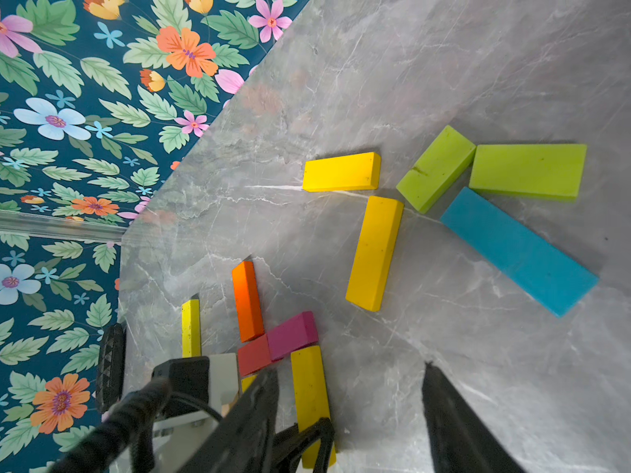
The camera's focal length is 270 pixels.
<question>From the camera's viewpoint, is point (x=554, y=280) closer in than point (x=175, y=298)?</question>
<answer>yes</answer>
<question>Which of the two, point (x=556, y=432) or point (x=419, y=261), is further from the camera?</question>
<answer>point (x=419, y=261)</answer>
<question>Need the farther of point (x=530, y=257) and point (x=75, y=49) from the camera.</question>
<answer>point (x=75, y=49)</answer>
